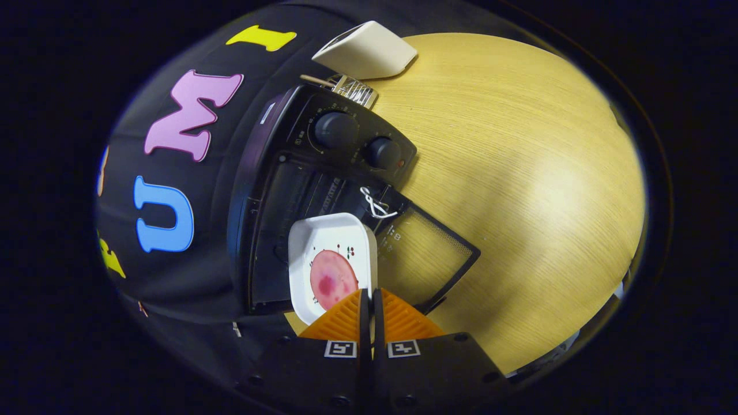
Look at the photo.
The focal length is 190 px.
(1) Find out if the spot at pixel (488, 243) is farther than 9cm from the camera
Reply YES or NO.
Solution: YES
(2) Estimate the camera's range to the spot at pixel (510, 269). Roughly is fine.
Solution: 17cm
(3) distance from camera to the wooden table at (518, 173)? Roughly is fine.
Solution: 17cm
